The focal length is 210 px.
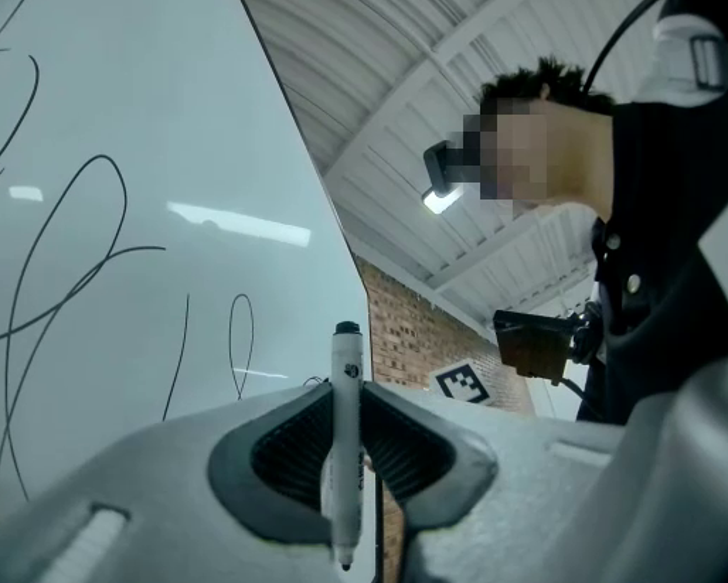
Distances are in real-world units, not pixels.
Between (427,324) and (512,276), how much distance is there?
177.0 cm

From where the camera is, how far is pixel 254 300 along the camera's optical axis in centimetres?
17.7

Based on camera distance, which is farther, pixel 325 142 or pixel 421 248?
pixel 421 248

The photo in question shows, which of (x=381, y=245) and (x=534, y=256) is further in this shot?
(x=534, y=256)

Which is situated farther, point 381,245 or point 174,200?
point 381,245

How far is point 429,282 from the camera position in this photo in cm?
268.5

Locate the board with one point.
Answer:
(111, 139)

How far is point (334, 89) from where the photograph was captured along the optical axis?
1.05 m

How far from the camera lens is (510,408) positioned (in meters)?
2.88

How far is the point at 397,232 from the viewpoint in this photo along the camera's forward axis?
6.740 feet

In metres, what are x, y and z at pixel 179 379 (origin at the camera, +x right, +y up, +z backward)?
(-0.103, -0.051, -0.091)

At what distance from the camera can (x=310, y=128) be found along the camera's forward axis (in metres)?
1.23

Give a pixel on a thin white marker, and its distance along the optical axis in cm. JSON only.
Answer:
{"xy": [346, 442], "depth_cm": 9.0}

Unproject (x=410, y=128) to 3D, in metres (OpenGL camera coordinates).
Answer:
(0.339, 1.153, -1.277)

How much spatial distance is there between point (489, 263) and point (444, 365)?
1.49m

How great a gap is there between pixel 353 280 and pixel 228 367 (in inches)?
19.61

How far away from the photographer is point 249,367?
154mm

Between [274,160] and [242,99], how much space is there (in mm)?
89

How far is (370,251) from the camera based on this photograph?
74.72 inches
